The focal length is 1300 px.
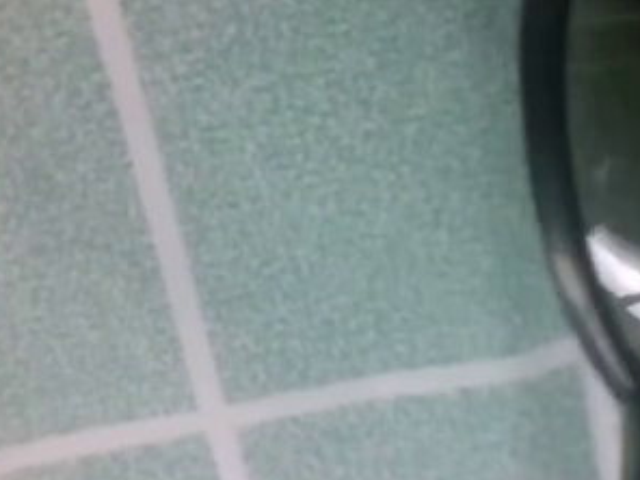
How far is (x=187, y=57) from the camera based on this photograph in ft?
0.400

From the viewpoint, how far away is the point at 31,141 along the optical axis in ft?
0.410

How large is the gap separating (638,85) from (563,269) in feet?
0.064

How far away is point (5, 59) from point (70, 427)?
0.123 ft

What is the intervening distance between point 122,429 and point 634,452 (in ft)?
0.184

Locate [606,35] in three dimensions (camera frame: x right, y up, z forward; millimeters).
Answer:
(27, 19, 120)

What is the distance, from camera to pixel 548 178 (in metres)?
0.124

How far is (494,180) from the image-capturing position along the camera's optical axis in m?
0.125

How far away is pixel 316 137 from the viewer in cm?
12.4

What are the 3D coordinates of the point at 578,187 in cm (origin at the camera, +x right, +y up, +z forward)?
(2.5, 0.5, 12.5)

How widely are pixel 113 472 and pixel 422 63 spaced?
5.3cm

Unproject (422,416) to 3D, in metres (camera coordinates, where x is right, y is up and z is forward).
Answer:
(0.011, -0.018, 0.133)

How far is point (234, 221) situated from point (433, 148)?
0.067 feet

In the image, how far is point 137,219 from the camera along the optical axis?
0.417ft

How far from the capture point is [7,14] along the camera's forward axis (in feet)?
0.397

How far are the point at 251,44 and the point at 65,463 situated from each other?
48 millimetres

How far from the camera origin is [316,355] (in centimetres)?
13.1

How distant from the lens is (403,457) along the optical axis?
0.442 ft
